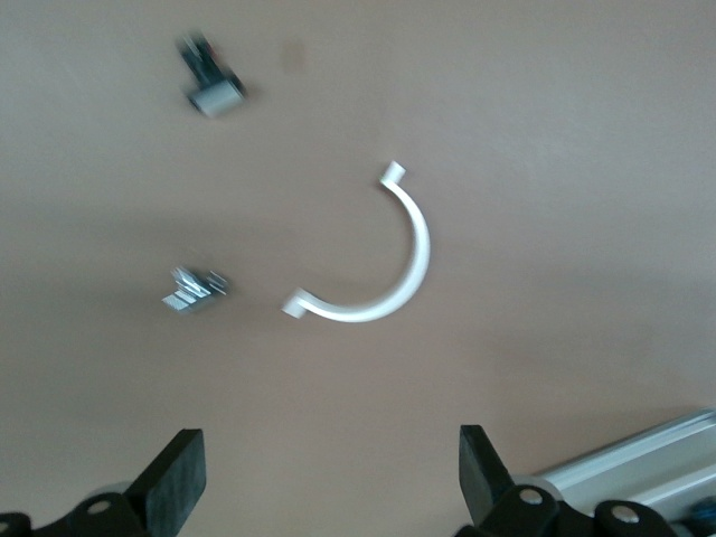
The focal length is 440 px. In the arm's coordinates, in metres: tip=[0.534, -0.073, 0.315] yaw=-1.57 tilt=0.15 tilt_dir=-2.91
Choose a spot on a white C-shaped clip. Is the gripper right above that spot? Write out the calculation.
White C-shaped clip: at (302, 302)
Where the gripper would land: (341, 262)
Gap right in the picture ~ -0.043 m
Gap up in the picture ~ -0.040 m
Picture right, in the arm's axes = (cos(yaw), sin(yaw)) = (cos(-1.57), sin(-1.57)) = (0.001, -1.000)
Picture up, in the arm's axes = (-sin(yaw), cos(yaw)) = (1.000, 0.001)
Move = gap right * picture right + gap up * picture up = -0.043 * (0.001, -1.000) + (-0.040) * (1.000, 0.001) = (-0.040, 0.043) m
Goal = tip + move = (0.534, -0.073) + (-0.040, 0.043) = (0.494, -0.030) m
Distance to move = sqrt((-0.040)**2 + 0.043**2) = 0.059 m
Lined up (within 0.02 m)? 0.059 >= 0.02, so no
